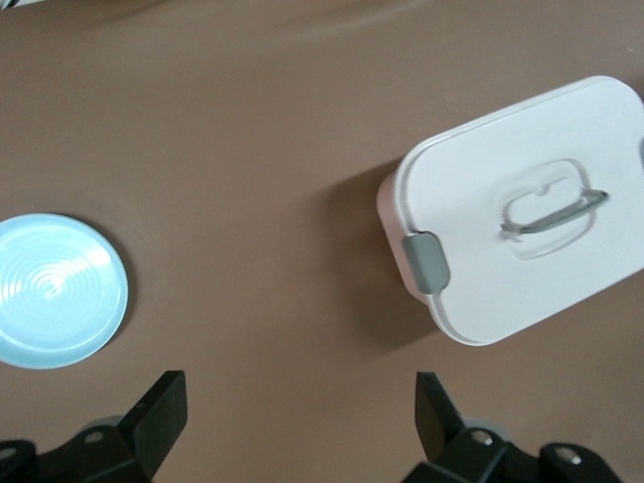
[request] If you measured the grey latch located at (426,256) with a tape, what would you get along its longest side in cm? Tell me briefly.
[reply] It comes to about 6.6cm.
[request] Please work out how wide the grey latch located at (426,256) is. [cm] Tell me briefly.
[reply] Looks like 3.5cm.
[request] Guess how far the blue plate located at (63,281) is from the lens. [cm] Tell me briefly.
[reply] Depth: 47.5cm.
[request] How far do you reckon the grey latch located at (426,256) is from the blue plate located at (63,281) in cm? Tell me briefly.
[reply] 43.3cm
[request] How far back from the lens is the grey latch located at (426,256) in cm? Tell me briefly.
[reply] I'd say 40.3cm.
